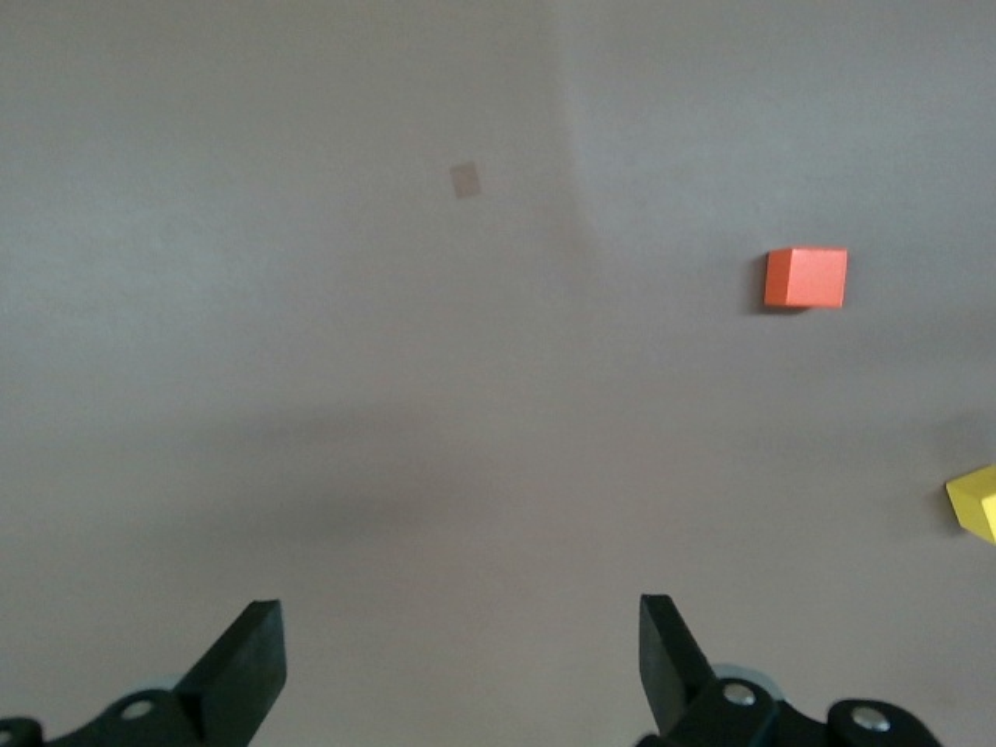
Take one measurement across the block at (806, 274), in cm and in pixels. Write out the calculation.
Physical span ≈ 5.0 cm
Opposite edges: (805, 305), (807, 246)
Span in pixels = √((807 − 805)² + (305 − 246)²) = 59 px
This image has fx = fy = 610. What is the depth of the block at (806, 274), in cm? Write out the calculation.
Distance from the camera = focal length × physical span / span in pixels = 610 × 5.0 / 59 = 51.7 cm
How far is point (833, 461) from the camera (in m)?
0.578
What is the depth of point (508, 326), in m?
0.566
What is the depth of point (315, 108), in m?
0.539
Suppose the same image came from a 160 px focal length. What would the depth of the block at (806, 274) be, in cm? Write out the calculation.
Distance from the camera = focal length × physical span / span in pixels = 160 × 5.0 / 59 = 13.6 cm
